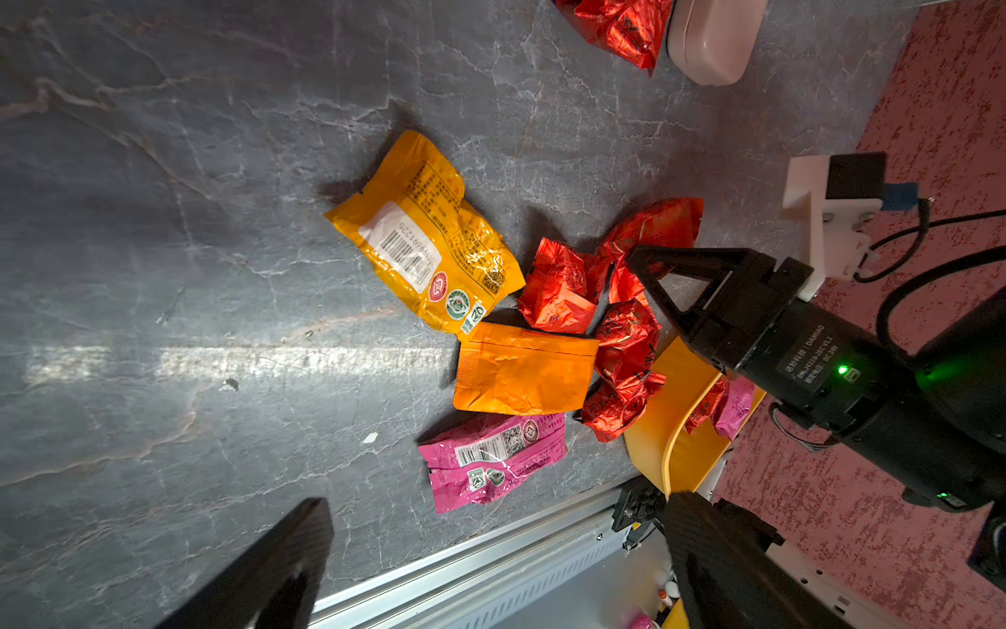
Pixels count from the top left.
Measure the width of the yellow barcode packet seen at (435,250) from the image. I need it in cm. 5.5 cm
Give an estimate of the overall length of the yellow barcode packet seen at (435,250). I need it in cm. 8.9 cm
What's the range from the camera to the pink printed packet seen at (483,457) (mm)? 235 mm
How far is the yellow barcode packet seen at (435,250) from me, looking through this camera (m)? 0.162 m
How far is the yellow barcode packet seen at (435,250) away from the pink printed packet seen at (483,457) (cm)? 13.9 cm
